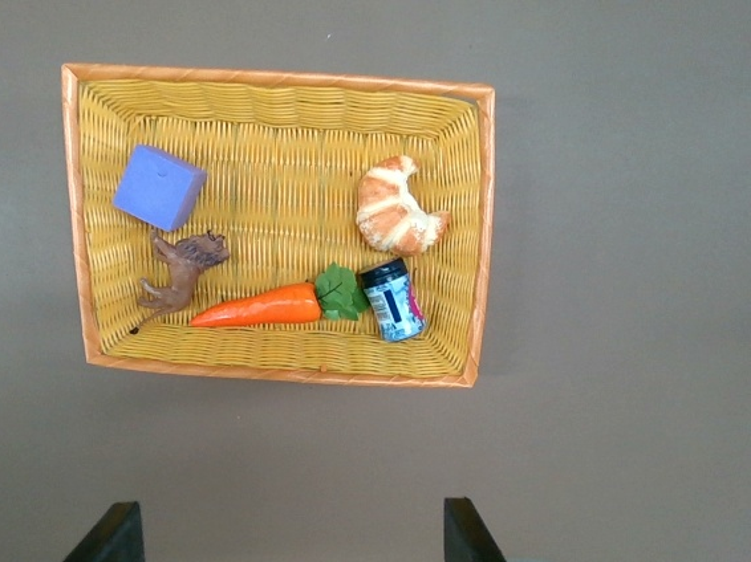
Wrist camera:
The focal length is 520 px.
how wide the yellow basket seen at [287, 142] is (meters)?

0.396 meters

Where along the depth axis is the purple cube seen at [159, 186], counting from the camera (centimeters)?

47.8 centimeters

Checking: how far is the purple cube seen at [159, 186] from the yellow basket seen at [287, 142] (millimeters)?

138 millimeters

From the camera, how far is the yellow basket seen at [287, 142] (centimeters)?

52.8 centimeters

